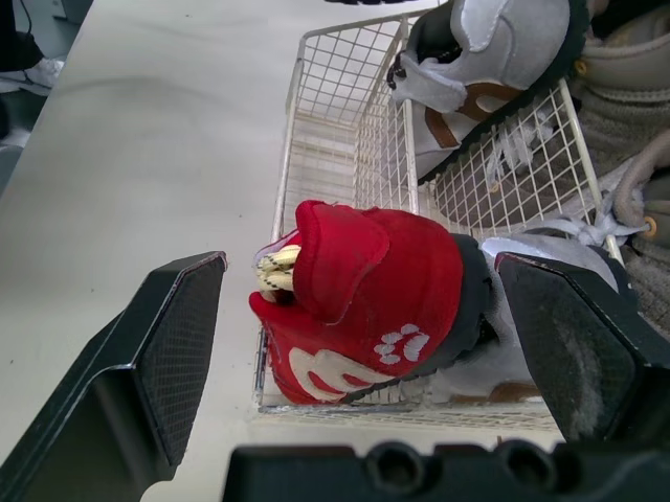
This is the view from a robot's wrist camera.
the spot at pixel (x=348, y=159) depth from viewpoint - 14in
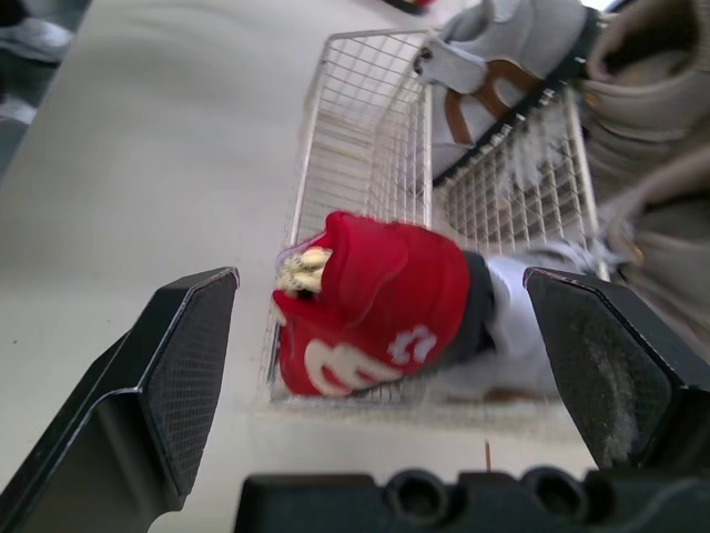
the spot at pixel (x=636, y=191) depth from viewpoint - 7in
